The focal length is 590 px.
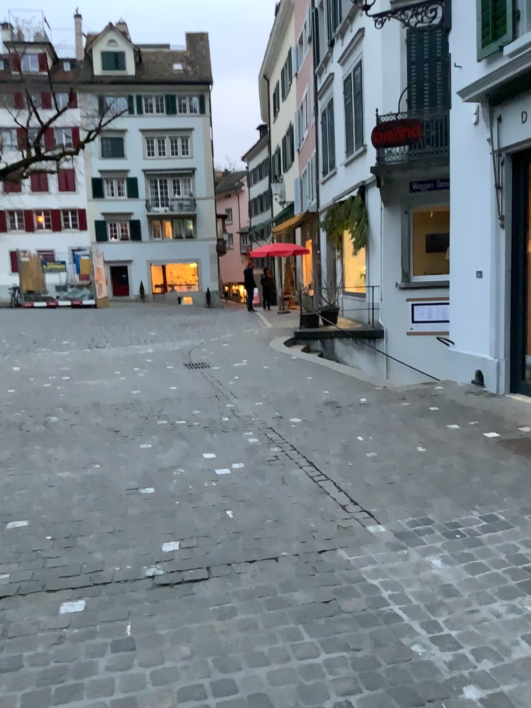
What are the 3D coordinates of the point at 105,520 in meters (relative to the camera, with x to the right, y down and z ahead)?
(-0.88, 0.96, 3.25)

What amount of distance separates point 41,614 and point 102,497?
1.28 meters

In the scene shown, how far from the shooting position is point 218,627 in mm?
2221

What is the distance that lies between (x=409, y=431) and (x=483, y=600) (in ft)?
8.16

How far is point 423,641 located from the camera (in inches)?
83.6

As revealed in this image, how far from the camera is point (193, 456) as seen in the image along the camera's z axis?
4.39m

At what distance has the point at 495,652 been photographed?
6.74 ft

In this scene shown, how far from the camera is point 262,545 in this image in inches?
115

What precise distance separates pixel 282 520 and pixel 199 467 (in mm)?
1073

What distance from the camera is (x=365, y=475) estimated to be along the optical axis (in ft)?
12.8

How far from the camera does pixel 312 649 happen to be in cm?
208

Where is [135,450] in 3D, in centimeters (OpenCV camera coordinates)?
(-99, 81, 453)

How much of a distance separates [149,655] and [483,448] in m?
3.00

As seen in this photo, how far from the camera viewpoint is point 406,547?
2.86 m

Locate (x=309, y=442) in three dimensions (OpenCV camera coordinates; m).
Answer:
(0.36, 0.77, 4.68)

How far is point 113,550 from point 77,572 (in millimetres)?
245

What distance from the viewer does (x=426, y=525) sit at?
310 cm
